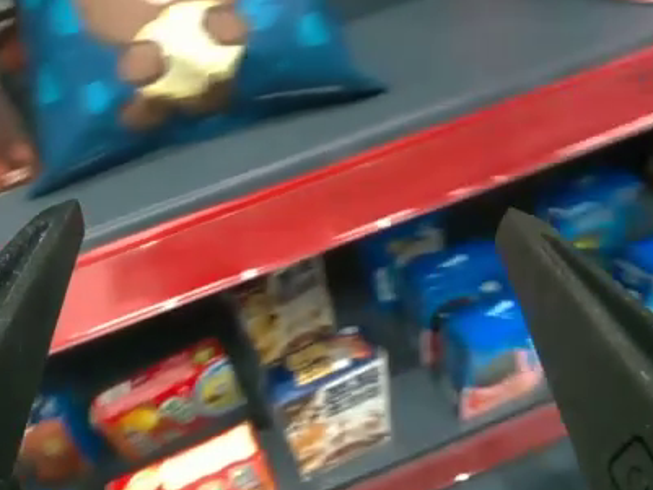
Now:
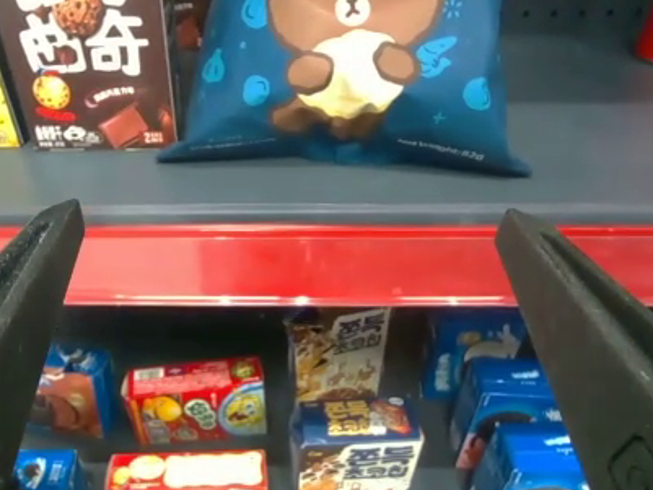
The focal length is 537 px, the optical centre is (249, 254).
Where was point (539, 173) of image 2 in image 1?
[394, 83]
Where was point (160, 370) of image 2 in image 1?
[125, 385]
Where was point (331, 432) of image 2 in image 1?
[300, 382]
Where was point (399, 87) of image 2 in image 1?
[238, 47]
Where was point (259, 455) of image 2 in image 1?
[245, 426]
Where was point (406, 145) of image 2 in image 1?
[264, 100]
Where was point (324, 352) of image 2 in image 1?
[271, 308]
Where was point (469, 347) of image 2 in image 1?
[399, 253]
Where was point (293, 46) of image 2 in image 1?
[116, 41]
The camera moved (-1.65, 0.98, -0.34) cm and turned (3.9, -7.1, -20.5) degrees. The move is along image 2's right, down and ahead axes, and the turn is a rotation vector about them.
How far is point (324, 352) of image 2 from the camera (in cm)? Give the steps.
In image 1: (271, 308)
Lens distortion: small
With the camera's turn undone = (271, 308) rotated by (-3.9, 7.1, 20.5) degrees = (310, 362)
Disparity in x = 310 - 324 = -14 px
Pixels from centre = 310 - 249 = 61 px
Depth = (focal length * move right - pixels from centre * move ahead) / disparity = (537 * (-1.65) - 61 * (-0.34)) / (-14) = (-886.05 - (-20.74)) / (-14) = -865.31 / (-14) = 61.8 cm
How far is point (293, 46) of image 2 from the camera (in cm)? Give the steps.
In image 1: (116, 41)
Lens distortion: small
With the camera's turn undone = (116, 41) rotated by (-3.9, 7.1, 20.5) degrees = (259, 64)
Disparity in x = 259 - 293 = -34 px
Pixels from centre = 259 - 249 = 10 px
Depth = (focal length * move right - pixels from centre * move ahead) / disparity = (537 * (-1.65) - 10 * (-0.34)) / (-34) = (-886.05 - (-3.4)) / (-34) = -882.65 / (-34) = 26.0 cm
